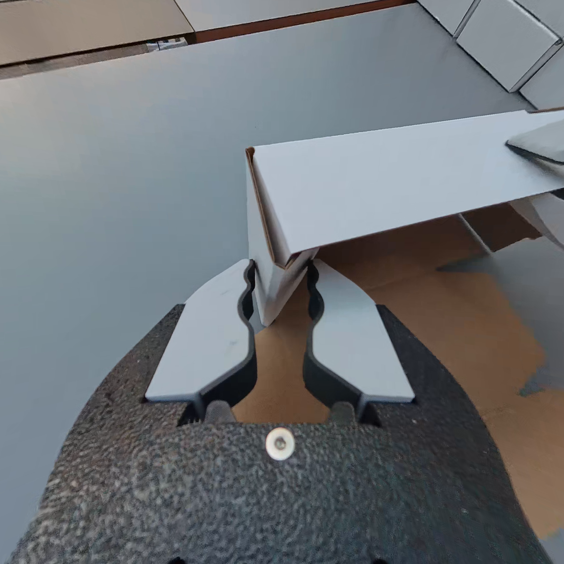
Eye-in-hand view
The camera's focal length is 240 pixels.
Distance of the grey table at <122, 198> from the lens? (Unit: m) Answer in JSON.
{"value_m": 0.194}
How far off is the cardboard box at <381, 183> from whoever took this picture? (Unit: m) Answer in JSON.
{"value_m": 0.094}
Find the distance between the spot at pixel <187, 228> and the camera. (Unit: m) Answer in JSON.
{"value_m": 0.193}
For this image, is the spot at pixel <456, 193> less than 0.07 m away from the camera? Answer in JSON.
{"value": false}
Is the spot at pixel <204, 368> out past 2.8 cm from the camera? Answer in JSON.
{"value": true}
